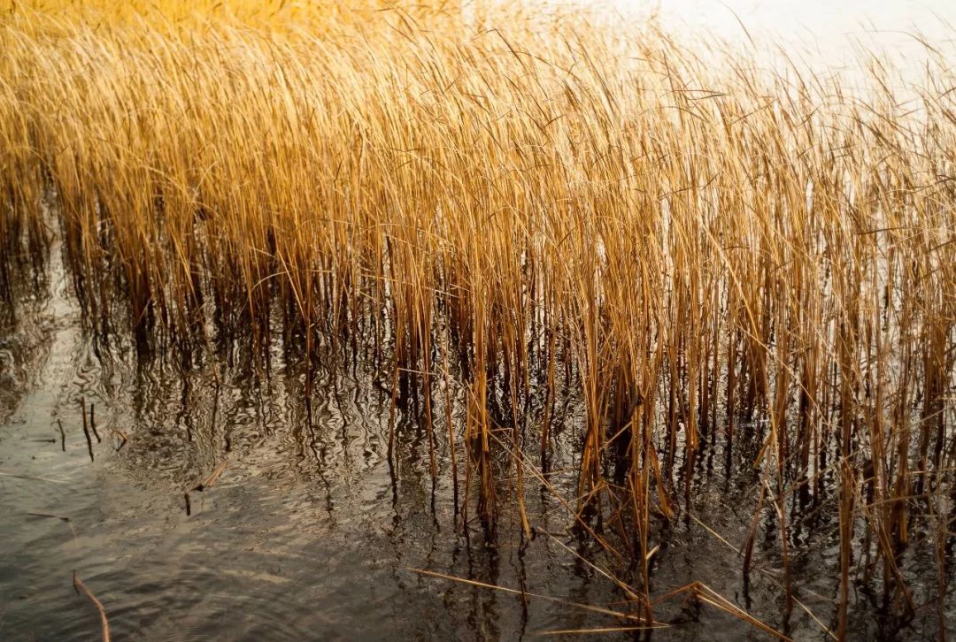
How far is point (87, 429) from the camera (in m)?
2.973
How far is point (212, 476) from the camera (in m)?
2.762
